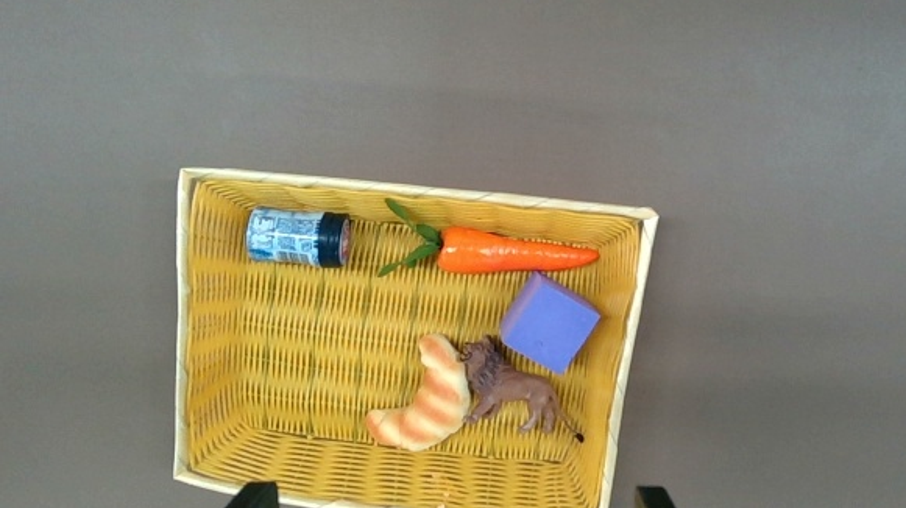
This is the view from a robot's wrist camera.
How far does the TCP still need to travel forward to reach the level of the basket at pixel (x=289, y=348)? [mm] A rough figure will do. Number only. 406
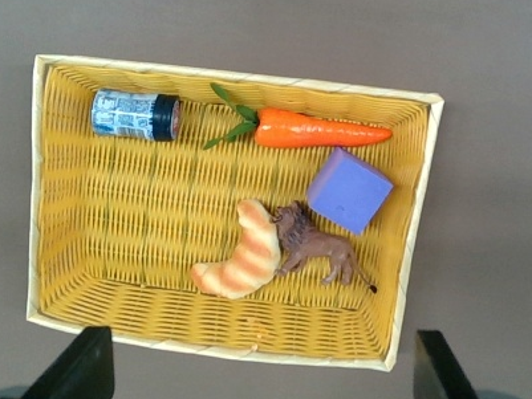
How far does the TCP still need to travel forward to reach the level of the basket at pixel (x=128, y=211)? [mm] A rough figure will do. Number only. 404
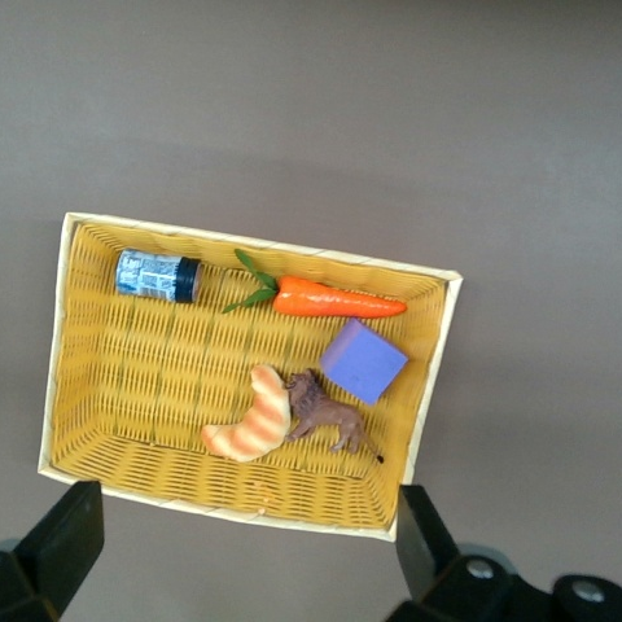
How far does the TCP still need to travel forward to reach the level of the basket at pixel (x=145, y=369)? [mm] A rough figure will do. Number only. 399
